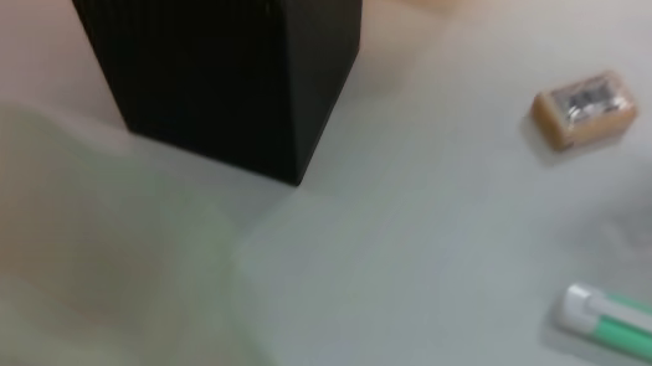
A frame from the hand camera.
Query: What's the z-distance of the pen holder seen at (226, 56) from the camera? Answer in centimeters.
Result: 22.7 centimeters
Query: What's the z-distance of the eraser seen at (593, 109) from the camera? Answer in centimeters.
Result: 28.6 centimeters
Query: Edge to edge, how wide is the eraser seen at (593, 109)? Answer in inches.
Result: 0.9 inches
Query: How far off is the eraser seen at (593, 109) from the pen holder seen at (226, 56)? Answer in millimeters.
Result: 143 millimeters
